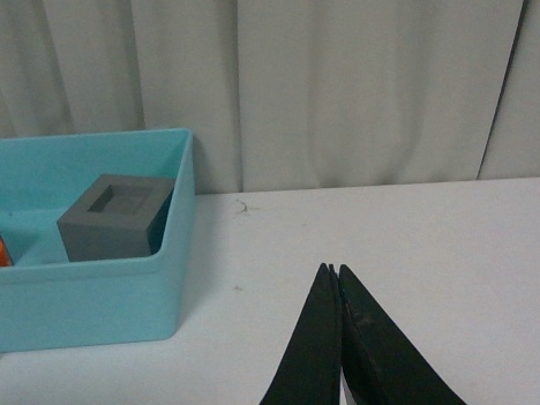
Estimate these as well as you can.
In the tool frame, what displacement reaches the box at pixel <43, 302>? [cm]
Move the gripper 19.9 cm left, 20.8 cm down and 18.9 cm forward.
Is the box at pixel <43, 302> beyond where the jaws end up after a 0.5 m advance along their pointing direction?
No
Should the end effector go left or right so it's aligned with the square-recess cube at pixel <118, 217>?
Left, I think.
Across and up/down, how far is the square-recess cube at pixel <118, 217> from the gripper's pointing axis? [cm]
Move 16.0 cm left and 18.5 cm down.
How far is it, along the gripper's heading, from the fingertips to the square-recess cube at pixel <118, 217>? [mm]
Roughly 275 mm.
